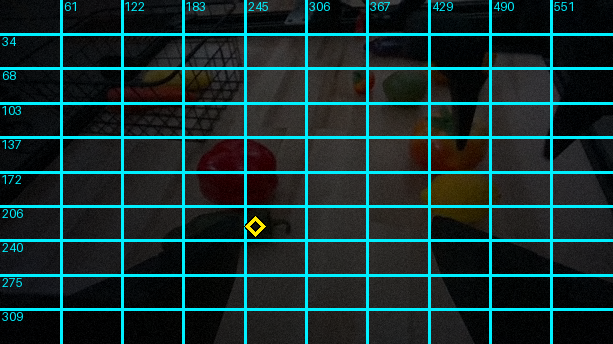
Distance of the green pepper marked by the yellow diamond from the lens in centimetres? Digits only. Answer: 31.7
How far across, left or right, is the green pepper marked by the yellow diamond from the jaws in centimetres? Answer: 6.6 left
